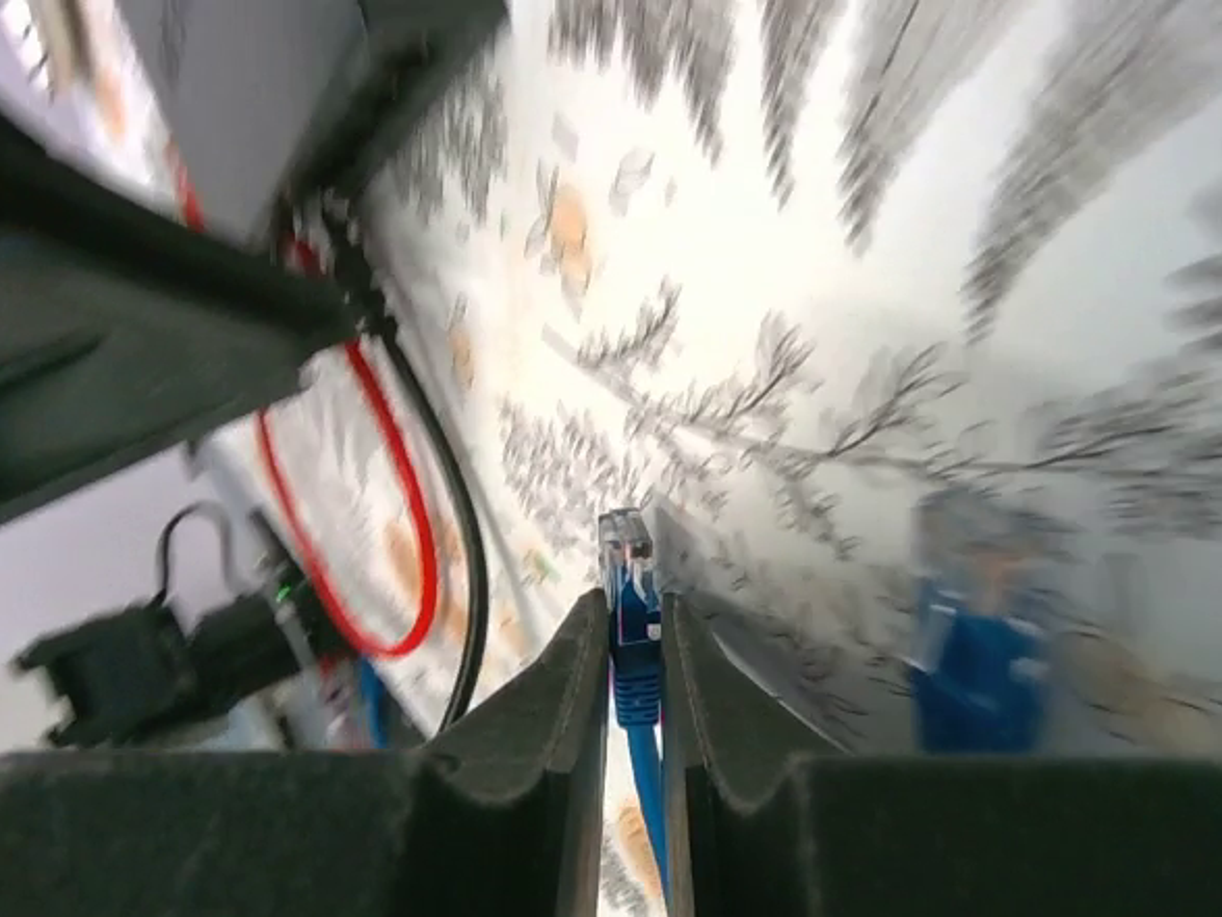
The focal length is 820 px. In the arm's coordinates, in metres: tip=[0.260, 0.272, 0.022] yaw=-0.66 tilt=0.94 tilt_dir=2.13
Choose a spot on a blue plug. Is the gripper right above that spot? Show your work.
Blue plug: at (628, 568)
Where the gripper would land: (681, 591)
Gap right in the image ≈ 0.000 m
Gap up in the image ≈ 0.011 m
Image right, in the arm's axes = (cos(yaw), sin(yaw)) = (cos(-0.66), sin(-0.66)) = (0.790, -0.613)
Image up, in the arm's axes = (-sin(yaw), cos(yaw)) = (0.613, 0.790)
Move = gap right · image right + gap up · image up = 0.000 · (0.790, -0.613) + 0.011 · (0.613, 0.790) = (0.007, 0.009) m
Goal = tip + move = (0.260, 0.272) + (0.007, 0.009) = (0.267, 0.281) m
Distance to move = √(0.007² + 0.009²) = 0.011 m
Lined up (within 0.02 m)? 0.011 < 0.02, so yes
